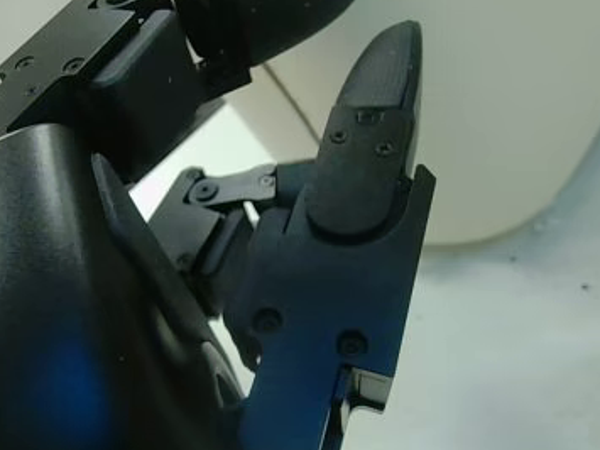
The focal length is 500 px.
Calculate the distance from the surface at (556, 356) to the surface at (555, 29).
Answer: 10.7 cm
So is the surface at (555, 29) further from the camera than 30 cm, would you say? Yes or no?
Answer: no
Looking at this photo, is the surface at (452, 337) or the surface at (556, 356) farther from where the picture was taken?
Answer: the surface at (452, 337)
